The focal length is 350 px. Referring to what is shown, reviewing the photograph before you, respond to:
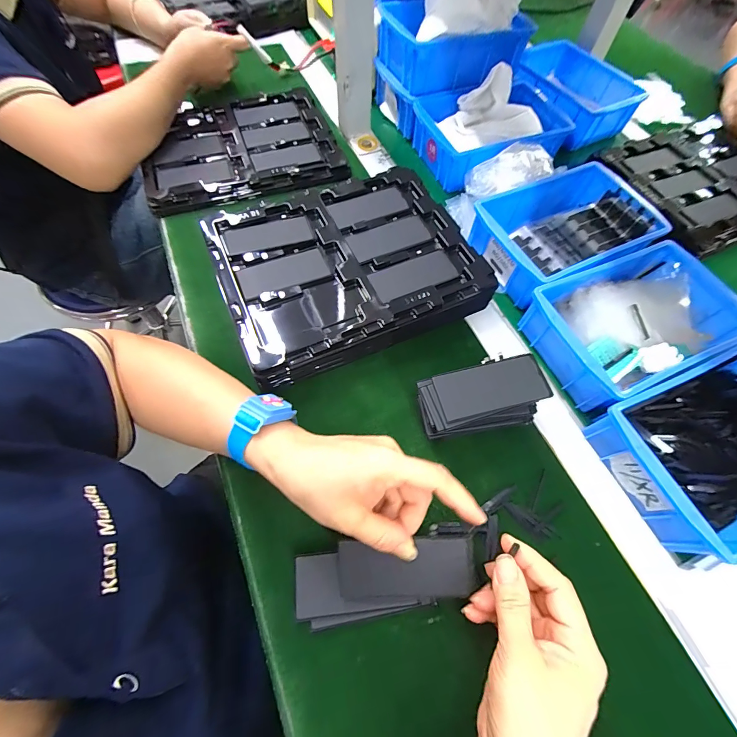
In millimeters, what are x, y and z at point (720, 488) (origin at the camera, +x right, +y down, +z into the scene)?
(328, 112, 324)

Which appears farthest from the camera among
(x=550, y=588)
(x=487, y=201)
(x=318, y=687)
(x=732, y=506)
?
(x=487, y=201)

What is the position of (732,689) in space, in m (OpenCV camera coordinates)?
(0.274, 0.241, 0.261)

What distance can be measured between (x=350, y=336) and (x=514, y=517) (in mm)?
227

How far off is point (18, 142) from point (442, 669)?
0.727 m

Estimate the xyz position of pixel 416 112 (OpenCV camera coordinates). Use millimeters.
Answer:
(71, -379, 515)

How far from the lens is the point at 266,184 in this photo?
0.477 m

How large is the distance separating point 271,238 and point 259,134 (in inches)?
9.98

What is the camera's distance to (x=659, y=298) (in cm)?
38.8

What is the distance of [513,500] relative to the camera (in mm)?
319

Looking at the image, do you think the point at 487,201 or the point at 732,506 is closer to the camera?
the point at 732,506

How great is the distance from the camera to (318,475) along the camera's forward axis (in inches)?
9.40

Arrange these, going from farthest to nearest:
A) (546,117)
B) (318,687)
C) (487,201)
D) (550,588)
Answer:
(546,117)
(487,201)
(318,687)
(550,588)

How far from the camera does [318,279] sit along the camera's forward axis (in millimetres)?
381

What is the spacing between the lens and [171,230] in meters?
0.443

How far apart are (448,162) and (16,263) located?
31.91 inches

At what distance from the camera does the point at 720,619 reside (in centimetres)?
28.2

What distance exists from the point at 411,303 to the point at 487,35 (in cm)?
41.6

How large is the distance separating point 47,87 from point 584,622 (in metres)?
0.745

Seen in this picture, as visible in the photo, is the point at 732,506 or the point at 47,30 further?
the point at 47,30

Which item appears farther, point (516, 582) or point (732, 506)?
point (732, 506)

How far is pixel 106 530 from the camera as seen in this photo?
219 mm

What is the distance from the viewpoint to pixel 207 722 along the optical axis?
220 mm
